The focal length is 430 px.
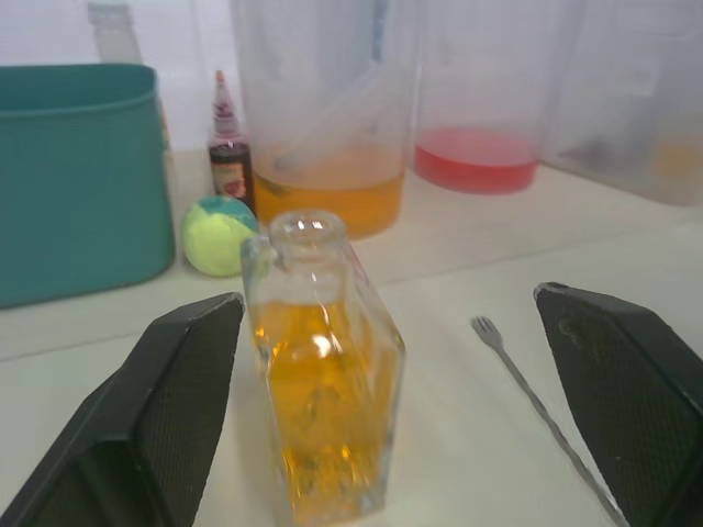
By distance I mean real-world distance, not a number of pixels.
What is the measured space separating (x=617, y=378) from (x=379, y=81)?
345mm

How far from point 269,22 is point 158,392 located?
0.34m

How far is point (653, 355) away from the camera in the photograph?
0.07 metres

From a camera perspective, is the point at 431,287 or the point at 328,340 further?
the point at 431,287

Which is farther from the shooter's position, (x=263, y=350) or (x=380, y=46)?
(x=380, y=46)

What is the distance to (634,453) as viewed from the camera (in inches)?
2.69

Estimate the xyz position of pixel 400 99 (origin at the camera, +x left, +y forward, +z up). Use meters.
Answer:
(-0.043, 0.396, 0.151)

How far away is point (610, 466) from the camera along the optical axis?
7.5 cm

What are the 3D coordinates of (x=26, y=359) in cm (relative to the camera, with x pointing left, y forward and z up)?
(22.5, 29.9, -6.5)

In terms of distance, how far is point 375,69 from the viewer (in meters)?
0.36

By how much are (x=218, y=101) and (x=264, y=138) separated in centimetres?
6.9

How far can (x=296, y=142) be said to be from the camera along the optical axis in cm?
38.2

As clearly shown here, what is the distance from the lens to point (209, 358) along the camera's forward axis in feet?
0.26

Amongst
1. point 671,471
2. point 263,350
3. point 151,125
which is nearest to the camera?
point 671,471

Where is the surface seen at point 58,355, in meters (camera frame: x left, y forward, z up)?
(0.205, 0.303, -0.063)

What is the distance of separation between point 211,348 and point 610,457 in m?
0.07

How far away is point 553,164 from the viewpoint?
23.88 inches

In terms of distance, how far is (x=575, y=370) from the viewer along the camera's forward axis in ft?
0.28

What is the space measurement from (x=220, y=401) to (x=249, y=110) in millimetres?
350

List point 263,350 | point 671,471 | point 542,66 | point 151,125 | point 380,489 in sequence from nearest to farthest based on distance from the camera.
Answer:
1. point 671,471
2. point 263,350
3. point 380,489
4. point 151,125
5. point 542,66

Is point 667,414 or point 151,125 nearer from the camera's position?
point 667,414

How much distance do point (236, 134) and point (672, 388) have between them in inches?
16.11

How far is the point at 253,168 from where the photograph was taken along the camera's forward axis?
16.47 inches
